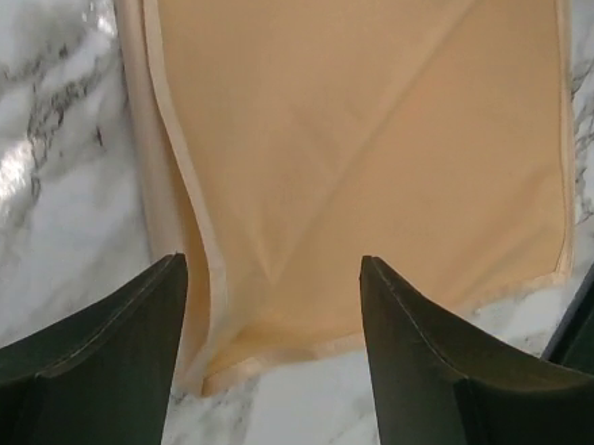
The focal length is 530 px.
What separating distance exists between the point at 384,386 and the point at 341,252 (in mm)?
153

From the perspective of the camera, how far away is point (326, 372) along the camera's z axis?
0.278 m

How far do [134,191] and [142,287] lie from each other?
0.120 m

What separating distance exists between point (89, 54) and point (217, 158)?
0.068m

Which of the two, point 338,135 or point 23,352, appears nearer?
point 23,352

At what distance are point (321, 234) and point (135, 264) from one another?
0.293ft

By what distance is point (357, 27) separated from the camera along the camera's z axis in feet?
0.833

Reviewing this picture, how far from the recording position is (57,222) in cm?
21.8

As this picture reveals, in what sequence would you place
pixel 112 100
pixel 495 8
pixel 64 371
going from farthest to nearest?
pixel 495 8 > pixel 112 100 > pixel 64 371

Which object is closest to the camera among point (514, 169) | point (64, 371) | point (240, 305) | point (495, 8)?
point (64, 371)

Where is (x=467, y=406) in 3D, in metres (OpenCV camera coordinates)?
(0.019, 0.021, 0.061)

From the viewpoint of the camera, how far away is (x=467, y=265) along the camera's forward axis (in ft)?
0.987

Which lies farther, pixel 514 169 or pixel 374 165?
pixel 514 169

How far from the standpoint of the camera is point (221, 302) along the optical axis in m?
0.249

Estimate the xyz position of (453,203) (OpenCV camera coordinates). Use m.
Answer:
(0.086, -0.011, 0.291)

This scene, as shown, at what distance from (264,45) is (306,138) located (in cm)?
4.7

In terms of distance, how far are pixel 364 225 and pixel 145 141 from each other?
11.6cm

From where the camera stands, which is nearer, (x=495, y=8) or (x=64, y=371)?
(x=64, y=371)

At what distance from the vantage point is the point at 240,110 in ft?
0.784

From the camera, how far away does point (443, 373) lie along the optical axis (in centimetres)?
7.2

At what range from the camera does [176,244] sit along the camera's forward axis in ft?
0.780

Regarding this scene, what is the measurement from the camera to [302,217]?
259 mm

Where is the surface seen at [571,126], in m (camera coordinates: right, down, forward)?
(0.164, -0.058, 0.314)
